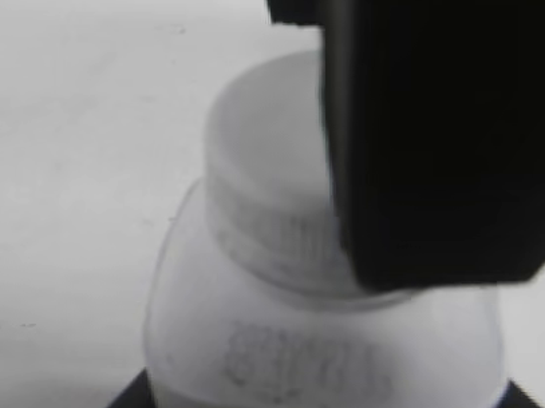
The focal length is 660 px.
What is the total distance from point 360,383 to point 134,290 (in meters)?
0.14

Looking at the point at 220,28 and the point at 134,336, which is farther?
the point at 220,28

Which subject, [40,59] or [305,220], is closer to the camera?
[305,220]

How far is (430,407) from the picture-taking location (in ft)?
0.28

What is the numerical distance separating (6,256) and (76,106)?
0.283 feet

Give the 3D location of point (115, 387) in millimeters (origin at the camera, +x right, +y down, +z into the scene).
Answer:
(-44, 52, 189)

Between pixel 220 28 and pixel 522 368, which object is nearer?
pixel 522 368

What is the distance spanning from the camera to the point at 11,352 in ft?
0.65

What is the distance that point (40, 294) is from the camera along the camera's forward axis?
8.41 inches

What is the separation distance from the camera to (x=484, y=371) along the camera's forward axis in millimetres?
96

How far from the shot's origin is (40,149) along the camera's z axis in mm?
267

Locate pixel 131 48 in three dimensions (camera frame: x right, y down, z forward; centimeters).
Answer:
(-6.7, -7.5, 32.3)

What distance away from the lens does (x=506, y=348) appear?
191mm

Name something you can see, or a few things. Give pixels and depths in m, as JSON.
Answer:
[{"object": "shoulder", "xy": [307, 365], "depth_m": 0.086}]

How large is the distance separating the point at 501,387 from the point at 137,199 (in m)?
0.17

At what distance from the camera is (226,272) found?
9.0 centimetres

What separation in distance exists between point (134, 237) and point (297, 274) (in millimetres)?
157

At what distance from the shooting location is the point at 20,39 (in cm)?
32.8
